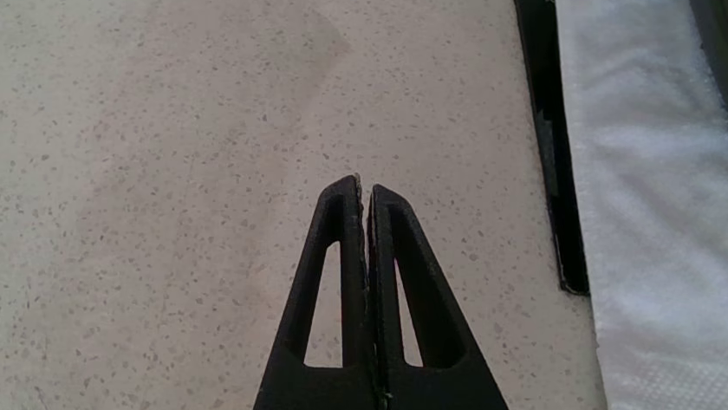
[request] From this vantage point, how far off is the white towel at <682, 208>? In m, please.
[reply] About 0.34 meters
[request] depth from camera for the spot at <681, 157>
In m, please.
[reply] About 0.36 meters
[request] which is deeper the spot at <76, 309> or the spot at <272, 23>
[reply] The spot at <272, 23>
